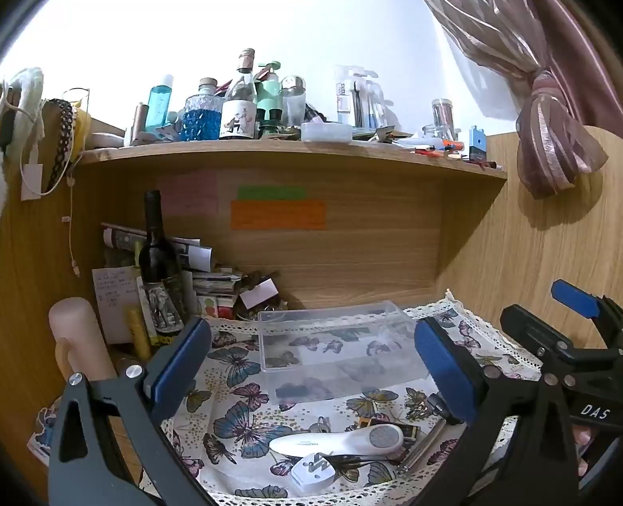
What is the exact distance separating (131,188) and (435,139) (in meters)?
0.631

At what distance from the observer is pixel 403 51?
0.472 m

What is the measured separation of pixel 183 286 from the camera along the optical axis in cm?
35.3

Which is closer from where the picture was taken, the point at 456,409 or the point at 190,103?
the point at 456,409

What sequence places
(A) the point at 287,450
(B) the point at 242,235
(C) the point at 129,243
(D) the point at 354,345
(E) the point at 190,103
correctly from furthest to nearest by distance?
(B) the point at 242,235, (D) the point at 354,345, (C) the point at 129,243, (E) the point at 190,103, (A) the point at 287,450

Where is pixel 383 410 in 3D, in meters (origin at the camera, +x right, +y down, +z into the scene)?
(0.098, 0.217, 0.277)

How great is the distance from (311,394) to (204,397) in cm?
15.4

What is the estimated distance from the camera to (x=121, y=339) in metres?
0.343

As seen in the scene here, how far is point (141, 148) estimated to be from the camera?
244 millimetres

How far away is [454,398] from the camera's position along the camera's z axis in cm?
6.5

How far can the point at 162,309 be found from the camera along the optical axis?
0.319 m

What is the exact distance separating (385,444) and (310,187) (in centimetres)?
47.7

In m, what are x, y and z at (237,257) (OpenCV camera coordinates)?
(-0.163, 0.011, 0.521)

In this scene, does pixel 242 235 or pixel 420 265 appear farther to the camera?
pixel 420 265

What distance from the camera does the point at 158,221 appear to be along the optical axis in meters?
0.314

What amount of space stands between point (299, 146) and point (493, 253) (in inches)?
17.11

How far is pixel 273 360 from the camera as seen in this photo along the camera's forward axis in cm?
38.8

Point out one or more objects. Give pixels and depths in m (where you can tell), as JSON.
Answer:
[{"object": "white plug", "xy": [312, 472]}, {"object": "clear plastic box", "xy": [332, 346]}, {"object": "butterfly cloth", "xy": [233, 394], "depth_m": 0.299}, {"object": "dark wine bottle", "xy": [156, 263], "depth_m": 0.312}]
